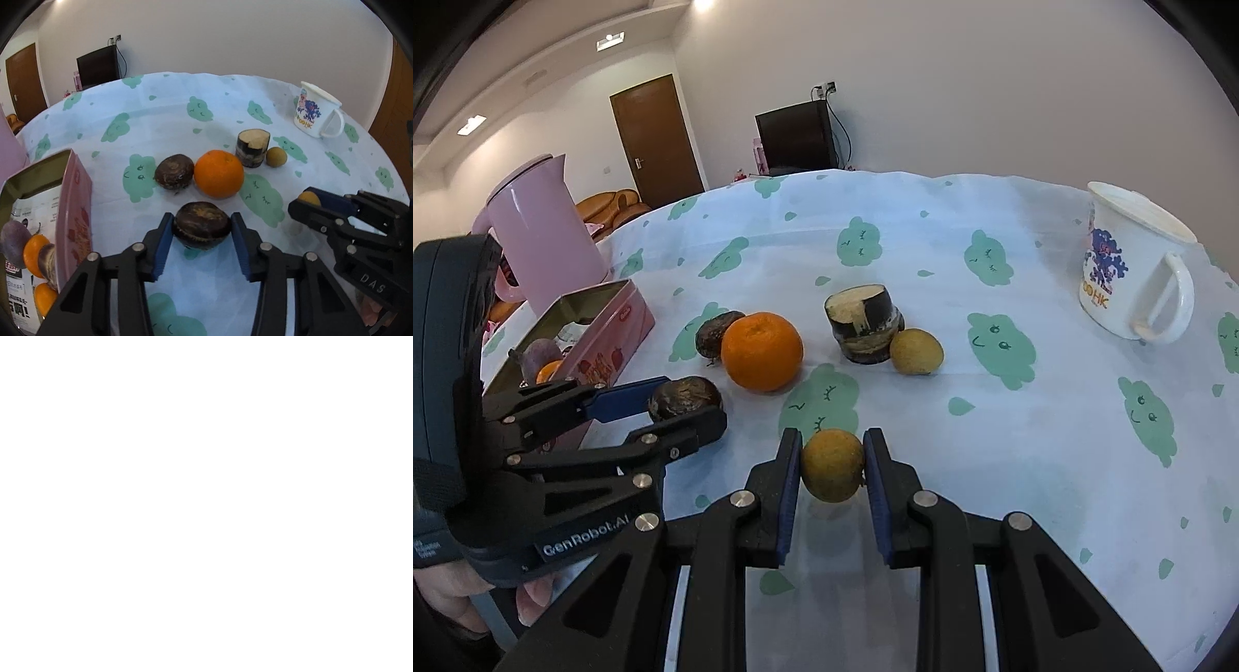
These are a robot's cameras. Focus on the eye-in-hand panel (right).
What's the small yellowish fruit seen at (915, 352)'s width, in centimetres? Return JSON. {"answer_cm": 3.0}
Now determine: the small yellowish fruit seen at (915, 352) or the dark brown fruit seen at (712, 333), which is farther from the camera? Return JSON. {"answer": "dark brown fruit"}
